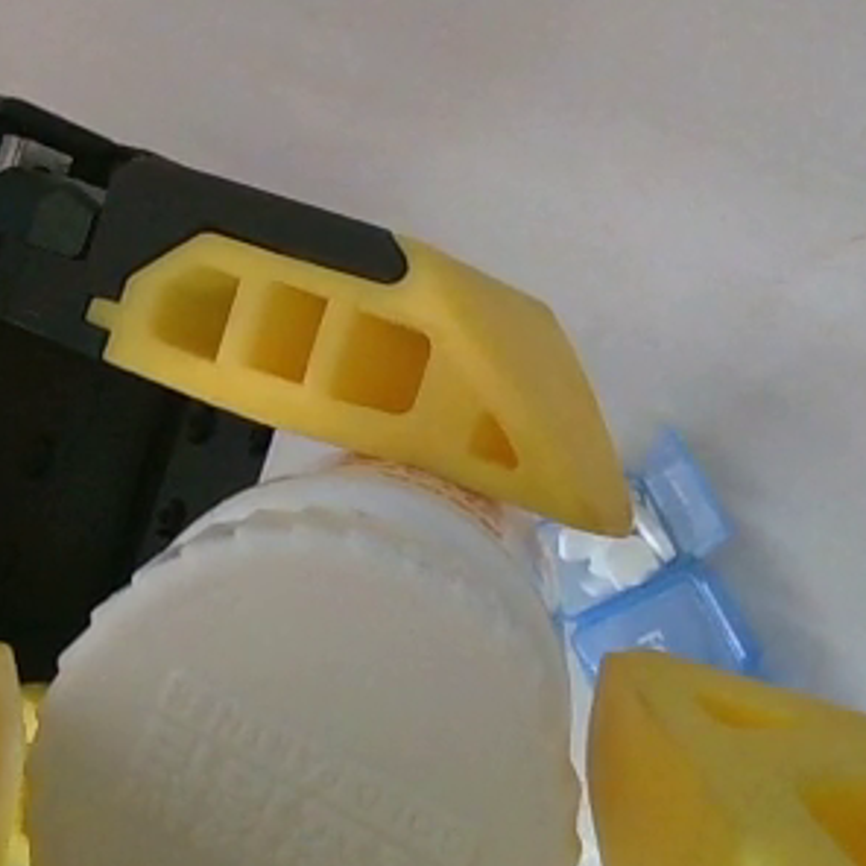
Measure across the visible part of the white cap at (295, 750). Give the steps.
True size ~ 4.0 cm
Opposite edges: (33, 750), (566, 750)
Apparent size = 566 - 33 = 533 px
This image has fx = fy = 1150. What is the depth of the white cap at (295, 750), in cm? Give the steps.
Depth = focal length * true size / apparent size = 1150 * 4.0 / 533 = 8.6 cm
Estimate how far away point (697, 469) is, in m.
0.301
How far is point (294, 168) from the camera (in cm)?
40.1
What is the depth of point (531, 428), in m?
0.123
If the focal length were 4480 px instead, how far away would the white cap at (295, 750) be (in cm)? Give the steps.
Depth = focal length * true size / apparent size = 4480 * 4.0 / 533 = 33.6 cm
